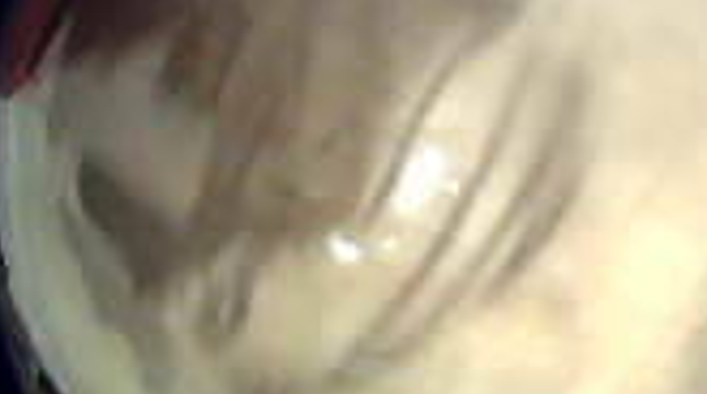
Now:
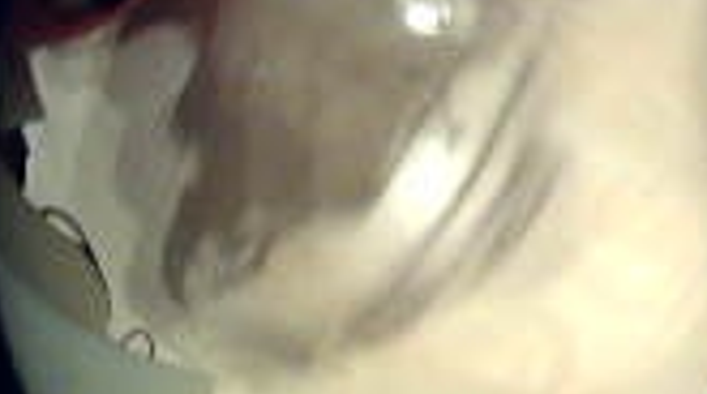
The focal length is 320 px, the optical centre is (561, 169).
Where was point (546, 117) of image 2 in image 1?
out of view
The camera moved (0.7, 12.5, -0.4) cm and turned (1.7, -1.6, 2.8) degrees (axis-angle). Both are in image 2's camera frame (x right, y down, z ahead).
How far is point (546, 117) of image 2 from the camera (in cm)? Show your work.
Same point in image 1: out of view, so can't triangulate
Estimated depth ~ 12.0 cm
